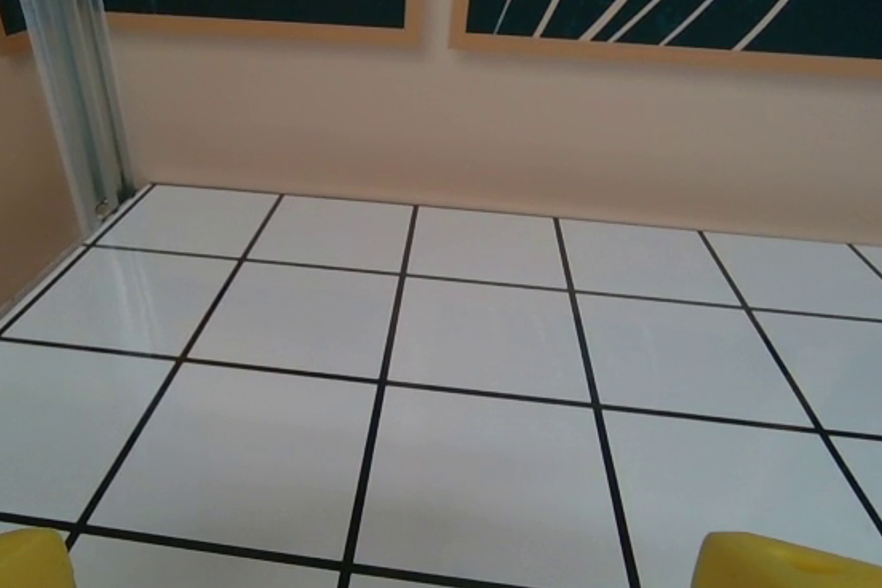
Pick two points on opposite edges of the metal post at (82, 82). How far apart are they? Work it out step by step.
Real size ≈ 5.1 cm
Edges: (44, 91), (113, 76)
Apparent size = sqrt((113 - 44)^2 + (91 - 76)^2) = 71 px
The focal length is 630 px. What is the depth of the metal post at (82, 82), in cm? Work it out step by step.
Depth = focal length * real size / apparent size = 630 * 5.1 / 71 = 45.3 cm
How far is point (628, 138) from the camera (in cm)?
44.8
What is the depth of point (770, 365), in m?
0.320
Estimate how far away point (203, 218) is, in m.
0.438
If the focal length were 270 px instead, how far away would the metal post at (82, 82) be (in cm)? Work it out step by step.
Depth = focal length * real size / apparent size = 270 * 5.1 / 71 = 19.4 cm
